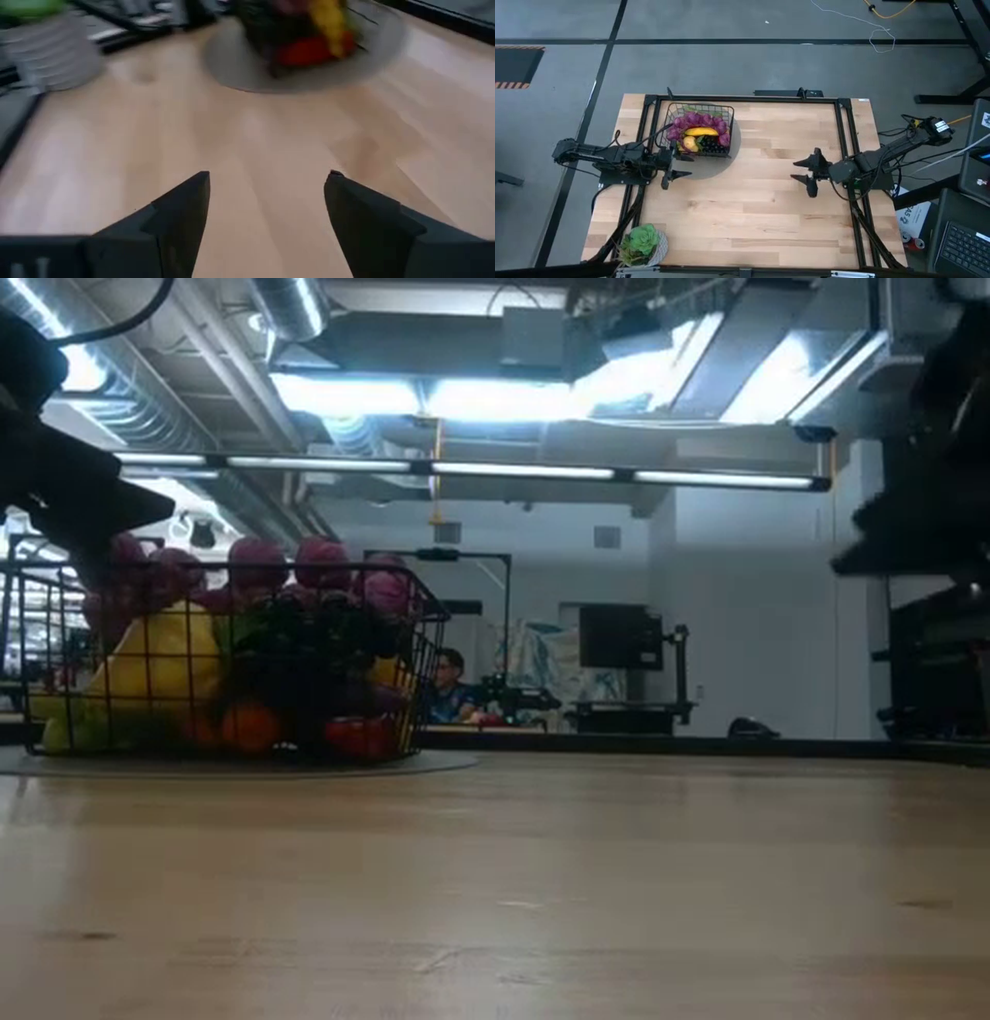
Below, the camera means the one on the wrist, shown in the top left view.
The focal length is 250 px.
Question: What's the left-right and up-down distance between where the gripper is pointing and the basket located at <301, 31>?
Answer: Right 7.0 cm, up 7.6 cm.

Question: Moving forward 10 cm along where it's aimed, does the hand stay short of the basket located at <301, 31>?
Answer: Yes.

